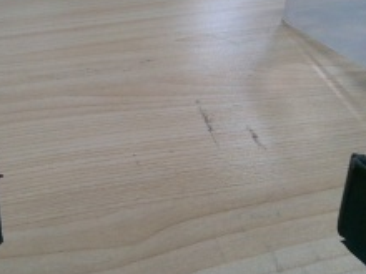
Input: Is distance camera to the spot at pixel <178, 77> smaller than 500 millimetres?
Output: yes
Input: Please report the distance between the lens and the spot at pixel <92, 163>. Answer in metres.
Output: The camera is 0.232 metres from the spot at pixel <92, 163>.
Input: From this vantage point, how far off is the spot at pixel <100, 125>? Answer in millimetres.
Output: Maybe 260 millimetres.
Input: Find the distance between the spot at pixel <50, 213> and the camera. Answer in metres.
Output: Somewhere near 0.201 metres.
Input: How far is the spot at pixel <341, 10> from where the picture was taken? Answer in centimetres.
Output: Approximately 32.8 centimetres.
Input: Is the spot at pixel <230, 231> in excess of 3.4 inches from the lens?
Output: yes
